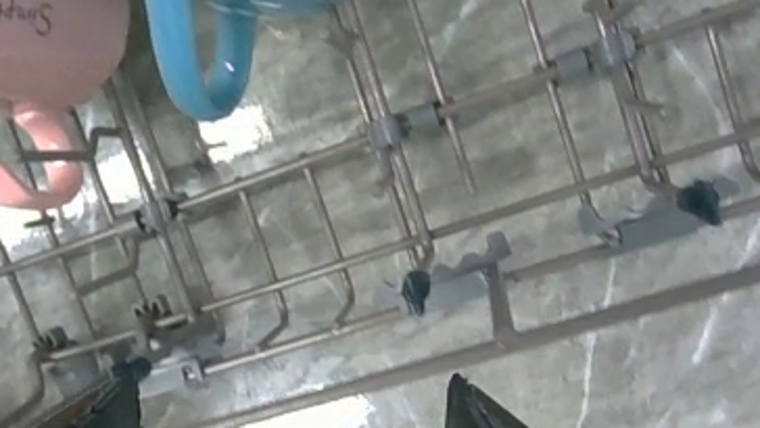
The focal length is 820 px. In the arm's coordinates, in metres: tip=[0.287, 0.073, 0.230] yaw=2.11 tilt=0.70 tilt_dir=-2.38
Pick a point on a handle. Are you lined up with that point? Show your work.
Handle: pixel (209, 97)
Spot straight below the gripper: (402, 249)
Offset right in the image ~ -0.059 m
Offset up in the image ~ 0.061 m
Image right, in the arm's axes = (cos(yaw), sin(yaw)) = (cos(2.11), sin(2.11)) = (-0.513, 0.858)
Image up, in the arm's axes = (-sin(yaw), cos(yaw)) = (-0.858, -0.513)
Move = offset right * image right + offset up * image up = -0.059 * (-0.513, 0.858) + 0.061 * (-0.858, -0.513) = (-0.022, -0.082) m
Target = tip + move = (0.287, 0.073) + (-0.022, -0.082) = (0.265, -0.009) m
Distance to move = sqrt((-0.022)**2 + (-0.082)**2) = 0.085 m
Lined up (within 0.02 m)? 0.085 >= 0.02, so no
